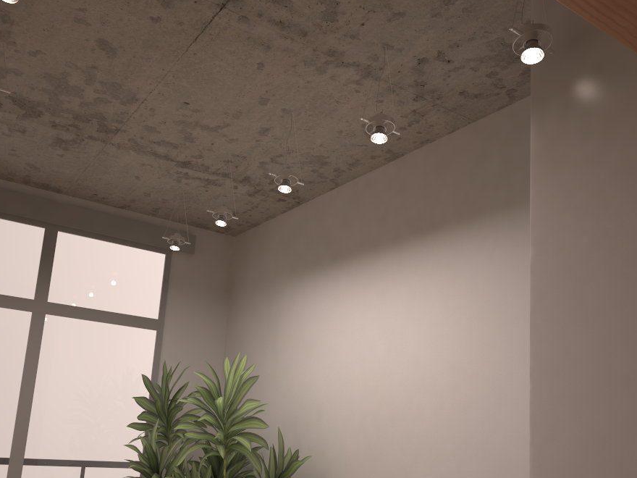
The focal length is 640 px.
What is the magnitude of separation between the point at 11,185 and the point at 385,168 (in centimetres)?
298

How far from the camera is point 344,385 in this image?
4.16 metres

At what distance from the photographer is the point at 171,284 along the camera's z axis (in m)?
5.66

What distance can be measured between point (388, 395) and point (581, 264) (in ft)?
6.40

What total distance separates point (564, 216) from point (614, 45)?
0.57 meters

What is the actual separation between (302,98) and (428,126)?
29.7 inches

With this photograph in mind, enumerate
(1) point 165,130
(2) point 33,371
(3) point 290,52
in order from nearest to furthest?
(3) point 290,52
(1) point 165,130
(2) point 33,371

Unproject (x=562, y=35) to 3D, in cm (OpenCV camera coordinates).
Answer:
(87, -71, 237)

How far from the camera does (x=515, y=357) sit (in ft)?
10.1

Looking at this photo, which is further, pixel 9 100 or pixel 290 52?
pixel 9 100

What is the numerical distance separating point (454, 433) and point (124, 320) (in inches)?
124

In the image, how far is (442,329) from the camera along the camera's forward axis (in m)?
3.52

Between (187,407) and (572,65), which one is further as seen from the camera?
(187,407)

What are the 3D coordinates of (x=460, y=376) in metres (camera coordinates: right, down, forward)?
(0.75, 0.73, 3.33)

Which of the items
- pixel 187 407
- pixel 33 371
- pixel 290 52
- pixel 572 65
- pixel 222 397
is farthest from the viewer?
pixel 187 407

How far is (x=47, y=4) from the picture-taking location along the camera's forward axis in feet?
9.69

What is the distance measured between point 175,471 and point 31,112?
7.82ft

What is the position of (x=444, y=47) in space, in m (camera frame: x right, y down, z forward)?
(0.58, -0.87, 3.06)

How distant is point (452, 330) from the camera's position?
3.46 m

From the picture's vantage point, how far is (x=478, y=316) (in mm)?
3327

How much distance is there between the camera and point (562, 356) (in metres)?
2.04

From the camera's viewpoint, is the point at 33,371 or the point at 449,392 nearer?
the point at 449,392

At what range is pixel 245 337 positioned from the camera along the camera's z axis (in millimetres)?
5506
